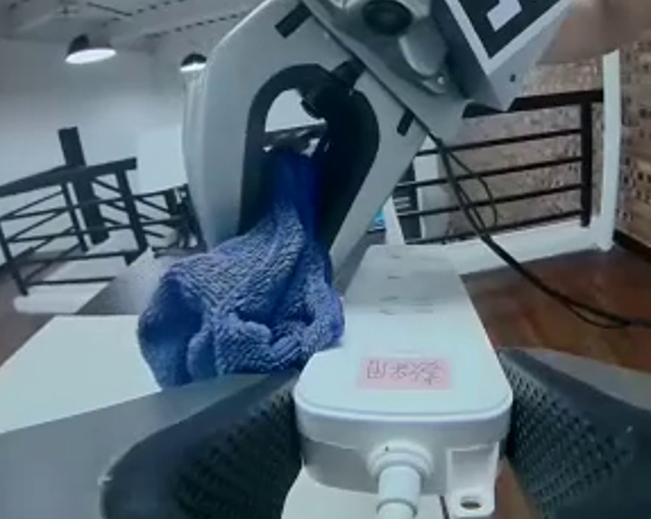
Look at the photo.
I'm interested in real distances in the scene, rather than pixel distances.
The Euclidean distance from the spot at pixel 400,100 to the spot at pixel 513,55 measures 0.05 m.
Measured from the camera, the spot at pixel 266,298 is 0.11 m away.
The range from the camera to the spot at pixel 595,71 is 1.43 m.
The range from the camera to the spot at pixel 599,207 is 1.61 m.
